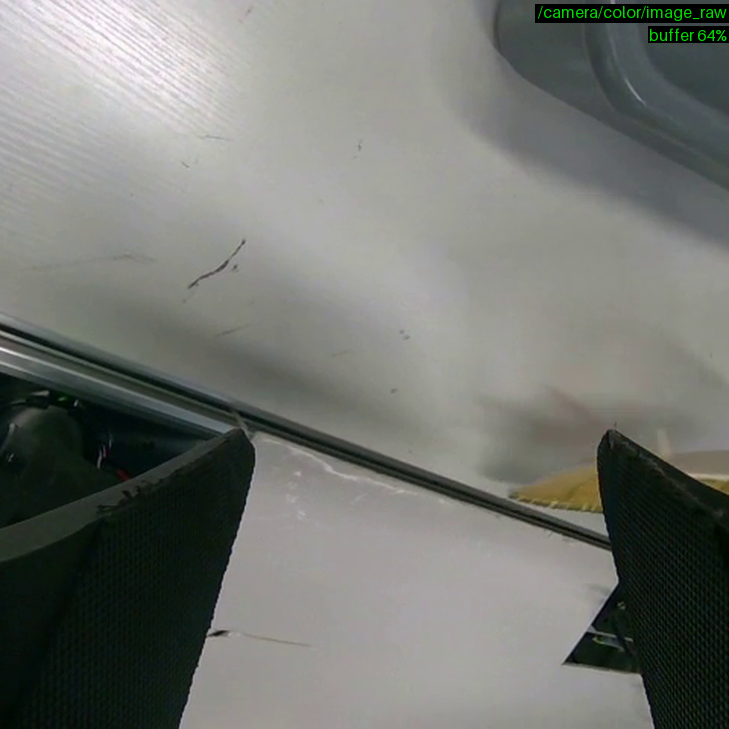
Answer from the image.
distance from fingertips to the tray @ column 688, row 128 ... 19.4 cm.
